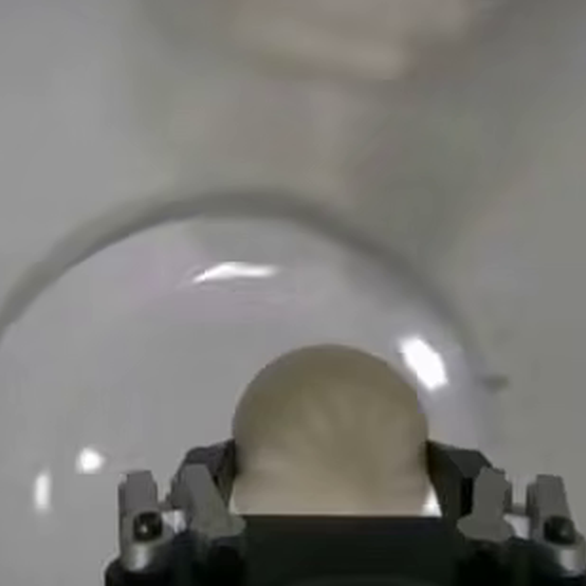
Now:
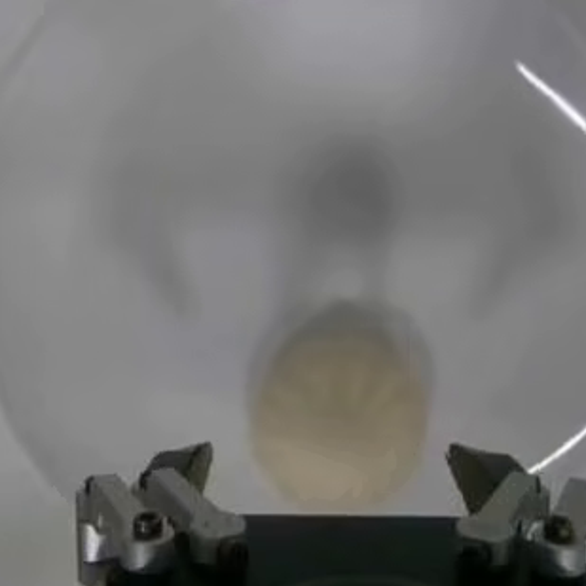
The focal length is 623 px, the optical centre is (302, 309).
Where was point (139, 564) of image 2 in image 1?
on the gripper
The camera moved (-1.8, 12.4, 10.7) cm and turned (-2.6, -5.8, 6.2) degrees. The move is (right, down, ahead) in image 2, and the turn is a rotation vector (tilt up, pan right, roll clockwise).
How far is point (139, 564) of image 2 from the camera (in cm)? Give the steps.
Same point in image 1: it moves with the camera, so can't triangulate
Estimated depth ~ 14.1 cm
